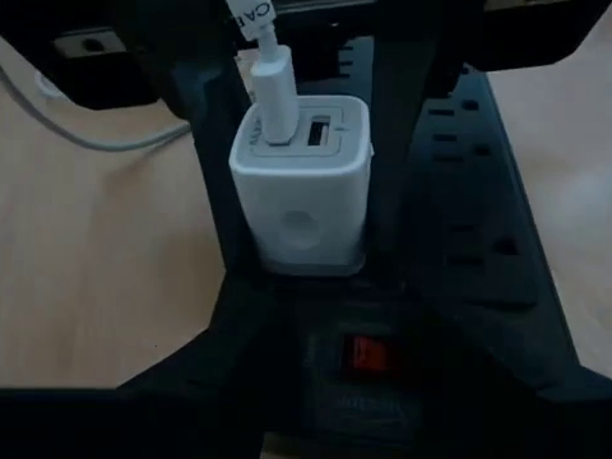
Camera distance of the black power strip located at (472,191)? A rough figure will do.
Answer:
5 inches.
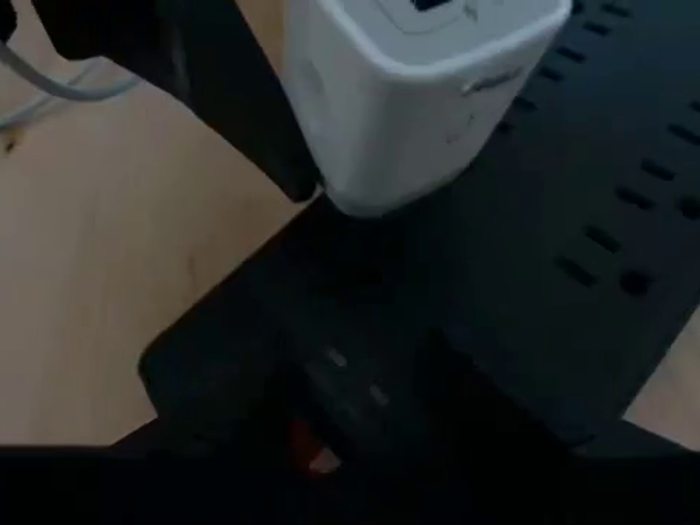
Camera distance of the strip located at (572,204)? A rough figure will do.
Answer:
5 inches.
